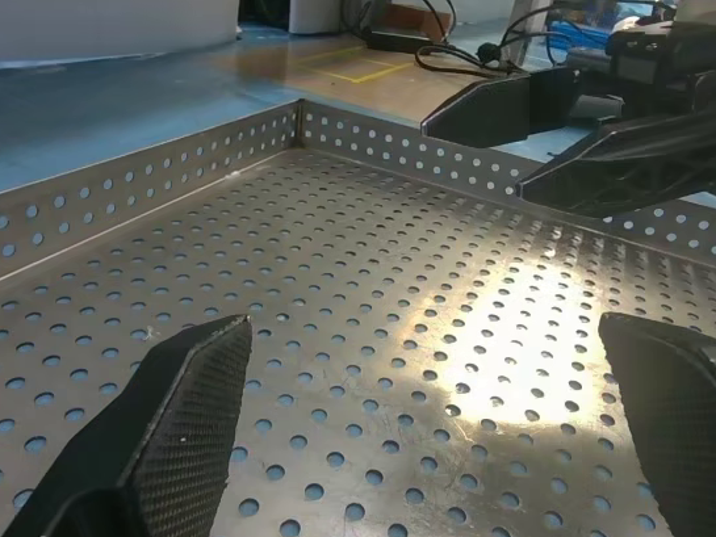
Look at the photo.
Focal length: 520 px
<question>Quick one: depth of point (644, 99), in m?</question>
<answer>about 0.20 m</answer>
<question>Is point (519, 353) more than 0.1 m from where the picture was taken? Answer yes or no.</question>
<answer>yes</answer>
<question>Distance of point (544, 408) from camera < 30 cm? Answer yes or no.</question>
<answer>yes</answer>
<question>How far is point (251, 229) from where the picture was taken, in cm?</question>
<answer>about 31 cm</answer>
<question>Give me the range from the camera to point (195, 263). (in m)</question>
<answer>about 0.27 m</answer>
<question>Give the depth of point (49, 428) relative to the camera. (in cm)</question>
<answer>about 17 cm</answer>
